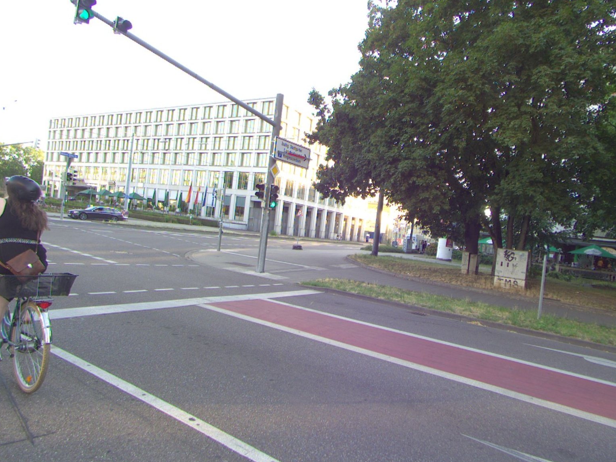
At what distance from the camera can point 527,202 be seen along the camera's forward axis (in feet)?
45.3

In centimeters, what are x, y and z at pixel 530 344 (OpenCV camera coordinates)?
(449, 220, 768)

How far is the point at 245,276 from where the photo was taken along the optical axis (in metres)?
13.7

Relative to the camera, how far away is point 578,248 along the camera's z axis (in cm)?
4273

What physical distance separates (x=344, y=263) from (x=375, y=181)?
565 centimetres

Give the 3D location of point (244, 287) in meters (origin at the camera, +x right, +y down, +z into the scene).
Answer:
(-1.72, 1.49, 10.81)

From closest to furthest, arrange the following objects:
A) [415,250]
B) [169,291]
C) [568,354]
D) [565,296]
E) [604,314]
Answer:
[568,354] < [169,291] < [604,314] < [565,296] < [415,250]

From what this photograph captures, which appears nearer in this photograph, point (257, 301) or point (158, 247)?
point (257, 301)

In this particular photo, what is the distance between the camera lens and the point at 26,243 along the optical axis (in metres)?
3.41

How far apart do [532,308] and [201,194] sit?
72569 mm

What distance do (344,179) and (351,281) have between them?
17.7 ft

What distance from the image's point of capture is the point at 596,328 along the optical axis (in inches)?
387

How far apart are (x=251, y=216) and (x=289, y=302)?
63.2 meters

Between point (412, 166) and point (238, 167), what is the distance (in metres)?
62.6

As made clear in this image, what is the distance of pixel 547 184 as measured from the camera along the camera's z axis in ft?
40.6

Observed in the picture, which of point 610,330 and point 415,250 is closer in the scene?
point 610,330

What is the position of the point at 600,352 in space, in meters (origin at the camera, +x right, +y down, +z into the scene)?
(6.04, 2.41, 7.77)

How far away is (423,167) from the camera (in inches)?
529

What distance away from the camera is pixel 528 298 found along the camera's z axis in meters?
13.9

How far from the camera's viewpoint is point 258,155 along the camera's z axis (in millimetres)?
71573

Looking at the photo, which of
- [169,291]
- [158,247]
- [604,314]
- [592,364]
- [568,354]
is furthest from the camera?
[158,247]

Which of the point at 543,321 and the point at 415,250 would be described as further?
the point at 415,250

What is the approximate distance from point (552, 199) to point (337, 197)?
30.1ft
